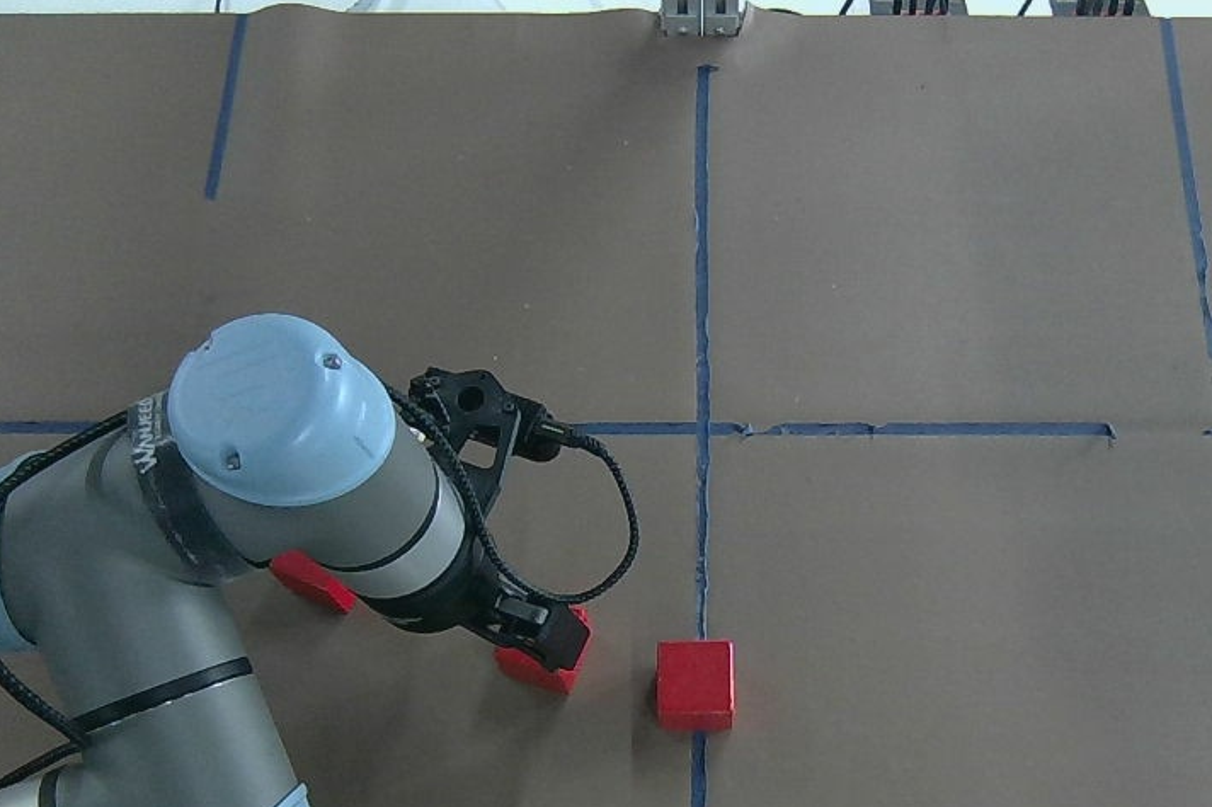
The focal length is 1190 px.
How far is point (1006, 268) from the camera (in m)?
0.95
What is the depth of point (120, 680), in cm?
48.0
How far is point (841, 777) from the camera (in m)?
0.81
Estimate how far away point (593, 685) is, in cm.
82.5
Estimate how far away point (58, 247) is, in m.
0.95
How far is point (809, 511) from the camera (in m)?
0.87
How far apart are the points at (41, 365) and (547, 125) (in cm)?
43.9
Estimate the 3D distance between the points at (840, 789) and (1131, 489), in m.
0.32
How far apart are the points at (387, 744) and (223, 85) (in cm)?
59.7
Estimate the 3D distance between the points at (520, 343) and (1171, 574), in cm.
51.8
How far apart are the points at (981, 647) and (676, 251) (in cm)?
39.6
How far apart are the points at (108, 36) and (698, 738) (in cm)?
80.4
